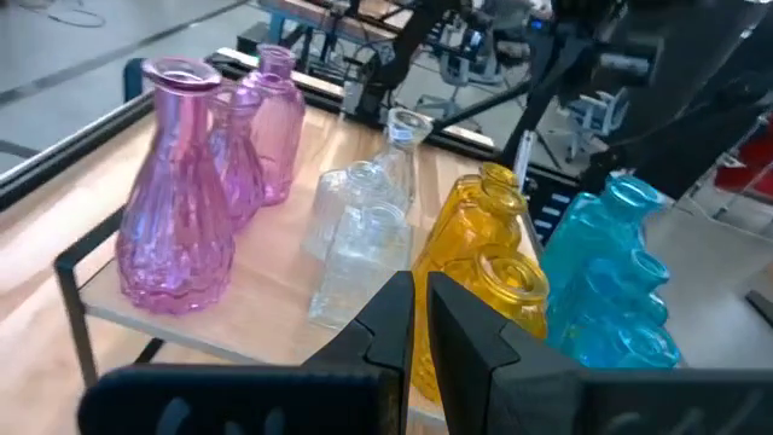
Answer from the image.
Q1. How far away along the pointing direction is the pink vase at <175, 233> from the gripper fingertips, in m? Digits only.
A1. 0.108

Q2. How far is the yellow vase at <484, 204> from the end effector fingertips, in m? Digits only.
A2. 0.174

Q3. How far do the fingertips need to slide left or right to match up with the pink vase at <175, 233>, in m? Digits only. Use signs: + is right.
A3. -0.131

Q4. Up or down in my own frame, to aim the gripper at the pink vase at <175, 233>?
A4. down

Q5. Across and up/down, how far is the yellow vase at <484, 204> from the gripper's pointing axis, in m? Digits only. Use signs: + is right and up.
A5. (0.056, -0.027)

